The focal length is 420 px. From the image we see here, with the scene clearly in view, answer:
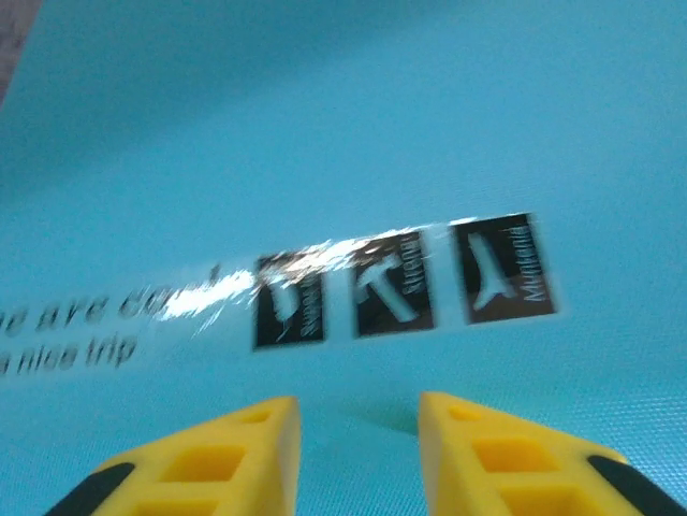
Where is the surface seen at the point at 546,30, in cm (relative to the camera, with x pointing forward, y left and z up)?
(13.5, -6.4, 7.4)

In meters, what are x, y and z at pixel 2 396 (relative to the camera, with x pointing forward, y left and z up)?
(0.135, 0.112, -0.044)

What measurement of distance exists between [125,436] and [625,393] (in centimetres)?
13.1

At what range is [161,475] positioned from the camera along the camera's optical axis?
0.06 meters

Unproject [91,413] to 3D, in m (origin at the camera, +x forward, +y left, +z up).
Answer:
(0.125, 0.077, -0.046)

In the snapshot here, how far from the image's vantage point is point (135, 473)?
6.1cm

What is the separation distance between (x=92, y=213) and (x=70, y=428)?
75 mm

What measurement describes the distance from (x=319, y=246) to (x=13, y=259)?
119 mm

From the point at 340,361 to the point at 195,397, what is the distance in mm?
44

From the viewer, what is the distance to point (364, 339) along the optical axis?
0.375 ft

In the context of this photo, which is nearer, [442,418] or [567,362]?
[442,418]

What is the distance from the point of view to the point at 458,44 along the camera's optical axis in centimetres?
14.2

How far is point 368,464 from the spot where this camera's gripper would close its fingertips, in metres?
0.02

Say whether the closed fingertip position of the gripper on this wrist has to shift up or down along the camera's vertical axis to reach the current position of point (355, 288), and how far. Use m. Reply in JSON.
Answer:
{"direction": "up", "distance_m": 0.027}

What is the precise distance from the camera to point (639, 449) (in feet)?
0.29

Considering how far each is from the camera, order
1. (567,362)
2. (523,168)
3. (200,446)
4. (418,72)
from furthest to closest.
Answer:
(418,72)
(523,168)
(567,362)
(200,446)

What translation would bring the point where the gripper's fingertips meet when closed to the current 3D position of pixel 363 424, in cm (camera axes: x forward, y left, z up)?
(1.3, -0.2, -0.7)

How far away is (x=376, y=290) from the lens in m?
0.12

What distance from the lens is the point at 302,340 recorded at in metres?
0.12

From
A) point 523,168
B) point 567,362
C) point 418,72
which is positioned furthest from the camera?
point 418,72

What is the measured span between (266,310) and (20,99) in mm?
168

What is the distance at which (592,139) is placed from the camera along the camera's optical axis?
4.69 inches

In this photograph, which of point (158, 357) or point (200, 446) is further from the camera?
point (158, 357)

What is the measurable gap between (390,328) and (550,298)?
0.136 ft

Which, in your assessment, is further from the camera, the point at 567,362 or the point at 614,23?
the point at 614,23

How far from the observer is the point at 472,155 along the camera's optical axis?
0.13 metres

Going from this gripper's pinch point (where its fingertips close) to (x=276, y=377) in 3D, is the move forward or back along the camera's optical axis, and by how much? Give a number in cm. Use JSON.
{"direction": "forward", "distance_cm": 2.3}
